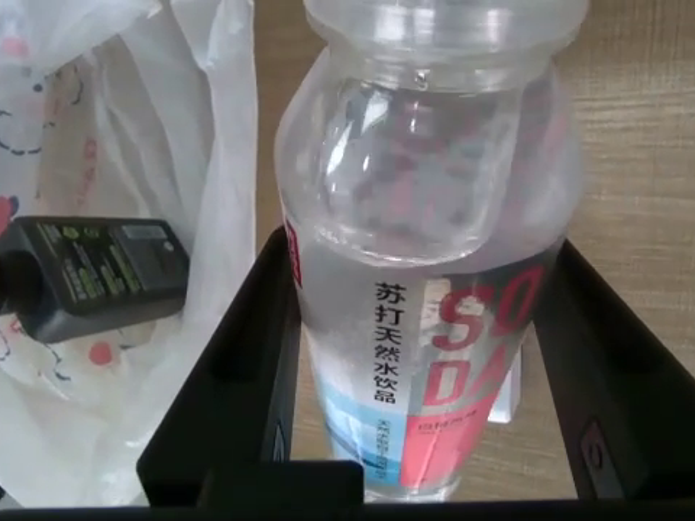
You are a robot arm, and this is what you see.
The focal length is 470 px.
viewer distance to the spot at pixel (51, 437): 10 inches
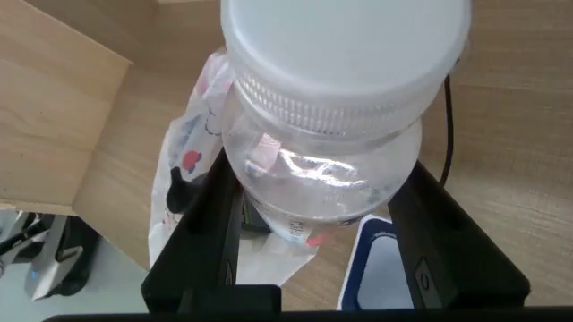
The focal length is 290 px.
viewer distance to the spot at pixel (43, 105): 20 inches
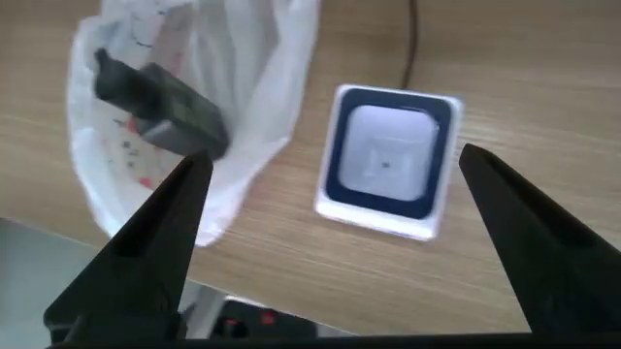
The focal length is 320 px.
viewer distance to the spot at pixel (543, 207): 3 inches
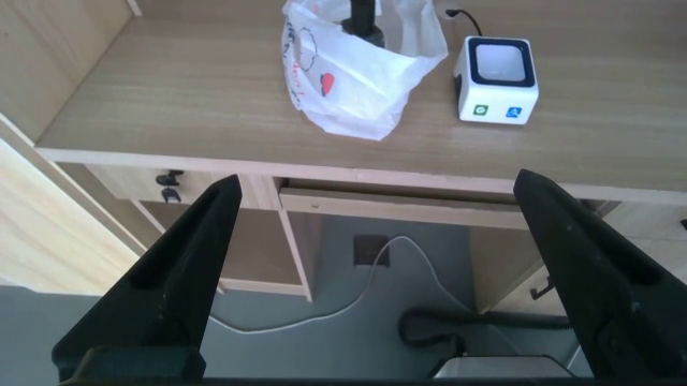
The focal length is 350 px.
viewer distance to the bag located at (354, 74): 16 inches
